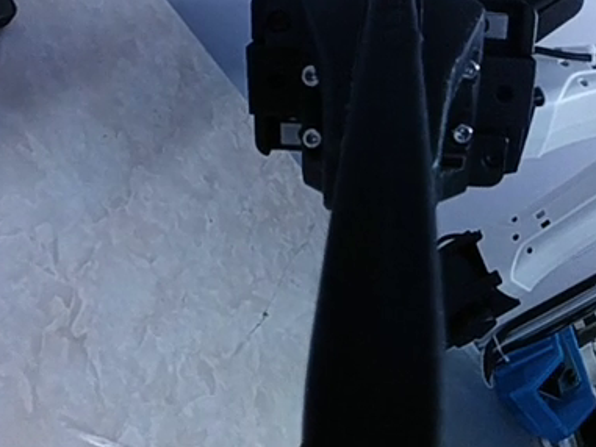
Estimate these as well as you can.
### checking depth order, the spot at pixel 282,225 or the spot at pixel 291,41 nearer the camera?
The spot at pixel 291,41

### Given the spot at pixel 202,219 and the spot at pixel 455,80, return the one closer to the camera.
The spot at pixel 455,80

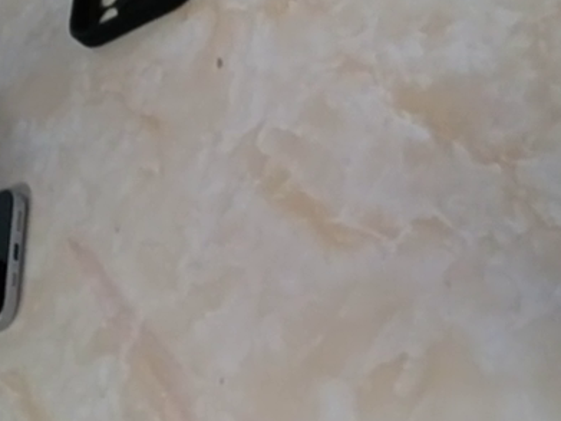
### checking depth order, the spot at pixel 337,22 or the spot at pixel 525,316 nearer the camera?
The spot at pixel 525,316

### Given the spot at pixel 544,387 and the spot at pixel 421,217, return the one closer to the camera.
The spot at pixel 544,387

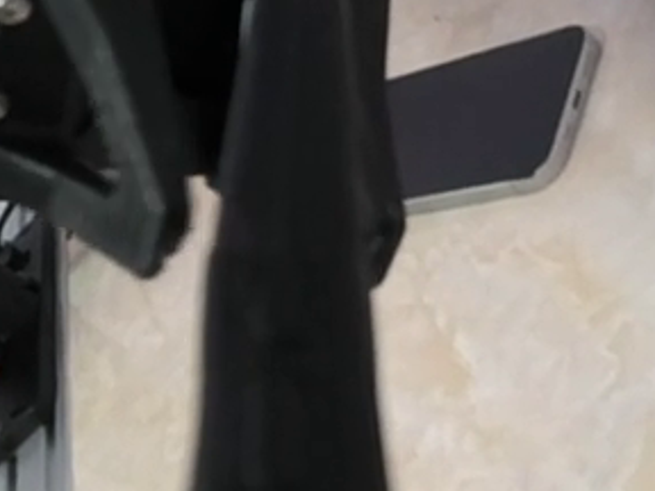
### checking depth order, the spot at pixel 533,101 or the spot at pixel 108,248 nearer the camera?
The spot at pixel 108,248

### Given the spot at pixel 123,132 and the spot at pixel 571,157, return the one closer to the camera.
The spot at pixel 123,132

